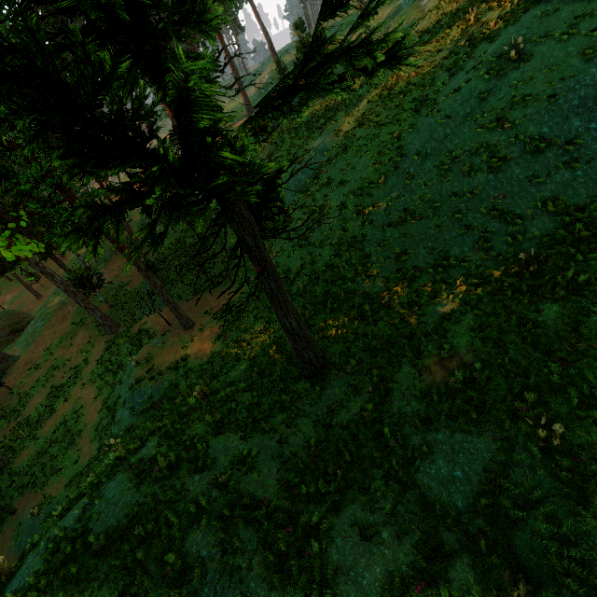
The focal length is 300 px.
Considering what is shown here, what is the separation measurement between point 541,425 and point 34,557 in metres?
12.7

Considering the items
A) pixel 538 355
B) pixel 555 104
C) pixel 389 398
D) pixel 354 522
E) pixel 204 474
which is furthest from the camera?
pixel 555 104

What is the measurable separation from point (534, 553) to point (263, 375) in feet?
33.8

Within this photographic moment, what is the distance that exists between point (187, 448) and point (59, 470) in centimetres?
1616

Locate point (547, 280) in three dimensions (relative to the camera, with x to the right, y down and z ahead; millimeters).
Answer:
(7281, -533, 8742)

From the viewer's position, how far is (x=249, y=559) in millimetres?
5820

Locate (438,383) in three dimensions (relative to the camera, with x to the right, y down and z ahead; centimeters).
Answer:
(402, 245, 855)

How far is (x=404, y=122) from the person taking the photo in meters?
17.3

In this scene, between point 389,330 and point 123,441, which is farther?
point 123,441

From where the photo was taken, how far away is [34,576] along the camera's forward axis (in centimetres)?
700

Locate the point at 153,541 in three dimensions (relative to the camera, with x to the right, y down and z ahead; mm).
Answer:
(-3206, 5371, 6598)

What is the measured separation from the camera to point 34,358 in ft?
95.9

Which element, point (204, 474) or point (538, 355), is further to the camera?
point (204, 474)

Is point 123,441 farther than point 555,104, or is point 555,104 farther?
point 123,441

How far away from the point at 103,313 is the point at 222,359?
58.7 ft

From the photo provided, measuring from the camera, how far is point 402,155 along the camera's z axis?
53.1ft

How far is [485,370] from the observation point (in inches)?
305

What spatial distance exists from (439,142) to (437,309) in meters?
8.62

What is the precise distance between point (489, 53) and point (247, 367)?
1856cm

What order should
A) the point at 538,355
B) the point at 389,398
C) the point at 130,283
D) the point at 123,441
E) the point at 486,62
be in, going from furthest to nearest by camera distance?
1. the point at 130,283
2. the point at 123,441
3. the point at 486,62
4. the point at 389,398
5. the point at 538,355

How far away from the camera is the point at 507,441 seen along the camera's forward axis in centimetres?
626

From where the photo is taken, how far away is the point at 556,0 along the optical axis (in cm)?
1215

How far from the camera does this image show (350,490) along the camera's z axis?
723cm
